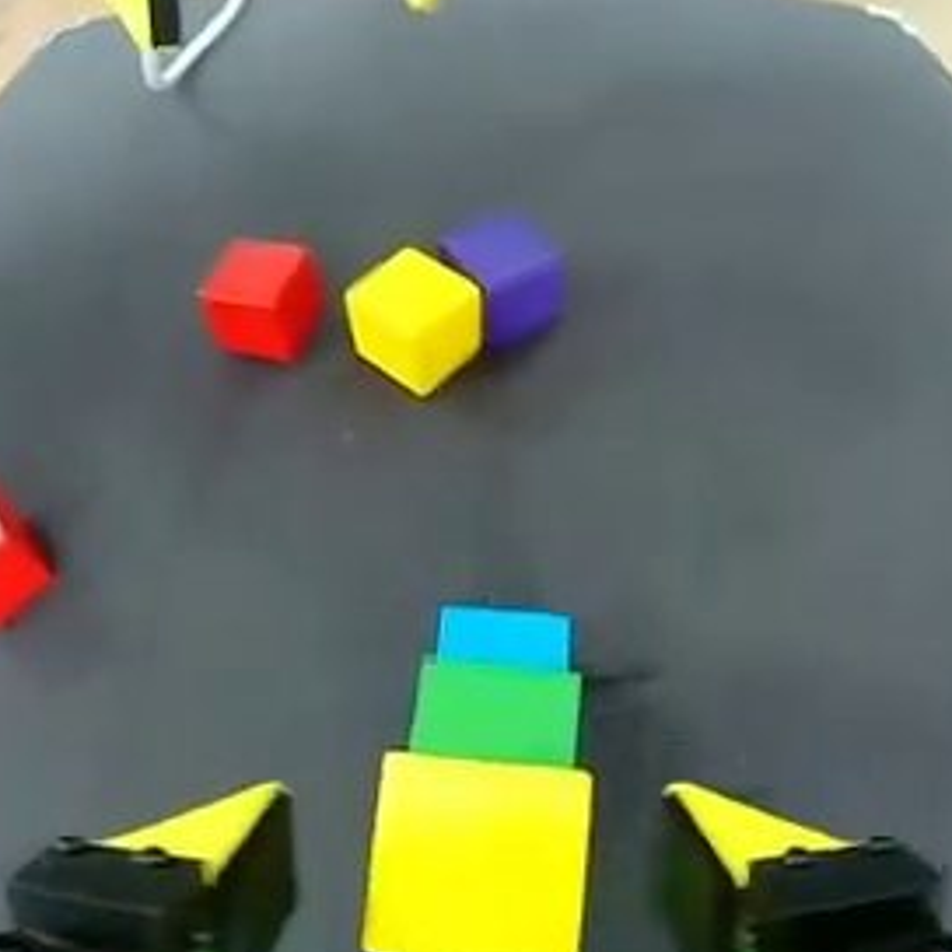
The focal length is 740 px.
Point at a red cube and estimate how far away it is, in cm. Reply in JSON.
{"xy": [264, 285], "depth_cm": 22.5}
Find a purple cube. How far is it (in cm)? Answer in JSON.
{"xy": [505, 257], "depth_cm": 22.9}
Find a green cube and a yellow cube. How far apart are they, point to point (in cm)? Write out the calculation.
Green cube: pixel (516, 715), depth ~ 13.5 cm
Yellow cube: pixel (414, 309), depth ~ 21.8 cm
Difference in the image plane ~ 10.6 cm
Depth difference = 21.8 - 13.5 = 8.3 cm
Distance = sqrt(difference in the image plane**2 + depth difference**2) = sqrt(10.6**2 + 8.3**2) = 13.5 cm
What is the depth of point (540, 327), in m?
0.254
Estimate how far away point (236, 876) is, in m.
0.090
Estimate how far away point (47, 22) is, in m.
2.136
